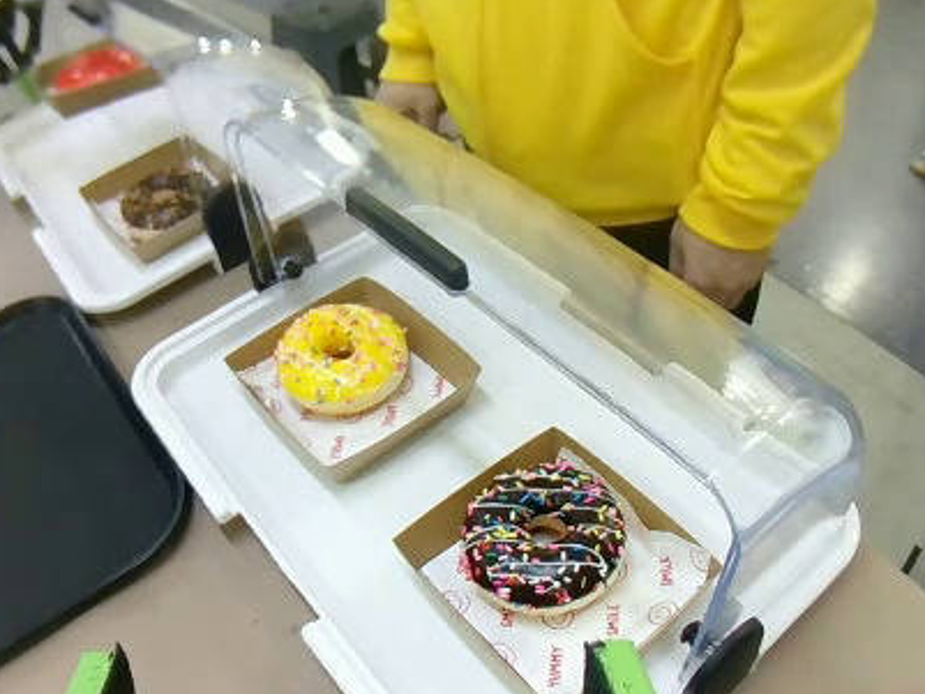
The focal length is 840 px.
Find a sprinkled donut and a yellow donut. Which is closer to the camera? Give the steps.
Sprinkled donut: at (545, 531), depth ≈ 46.1 cm
Yellow donut: at (342, 358), depth ≈ 59.5 cm
Compare the depths: 46.1 < 59.5
Closer: sprinkled donut
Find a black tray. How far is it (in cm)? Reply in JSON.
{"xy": [8, 480], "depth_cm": 59.2}
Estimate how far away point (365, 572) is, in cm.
50.1
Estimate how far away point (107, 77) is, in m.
0.75
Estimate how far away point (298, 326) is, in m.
0.60
